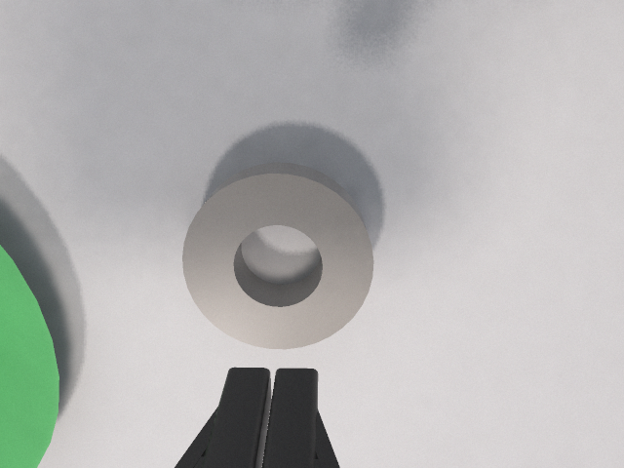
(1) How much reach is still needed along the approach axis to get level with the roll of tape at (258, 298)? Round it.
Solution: 3 inches
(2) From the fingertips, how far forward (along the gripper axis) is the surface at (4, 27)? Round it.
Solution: 4 inches
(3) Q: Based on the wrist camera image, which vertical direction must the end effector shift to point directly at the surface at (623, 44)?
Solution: up
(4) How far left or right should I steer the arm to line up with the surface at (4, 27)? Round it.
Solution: left by 4 inches
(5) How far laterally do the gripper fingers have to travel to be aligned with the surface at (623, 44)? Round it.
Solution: right by 4 inches
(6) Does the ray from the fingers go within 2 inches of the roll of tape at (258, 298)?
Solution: yes
